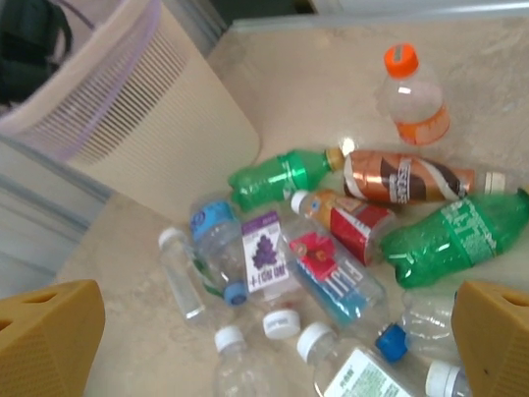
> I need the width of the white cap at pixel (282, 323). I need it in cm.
3.8 centimetres
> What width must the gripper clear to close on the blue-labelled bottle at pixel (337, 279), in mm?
56 millimetres
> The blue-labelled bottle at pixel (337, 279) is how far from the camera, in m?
0.376 metres
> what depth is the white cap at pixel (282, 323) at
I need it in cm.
40.5 centimetres
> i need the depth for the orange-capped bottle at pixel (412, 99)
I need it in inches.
15.3 inches
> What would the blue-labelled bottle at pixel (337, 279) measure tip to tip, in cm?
16.6 centimetres
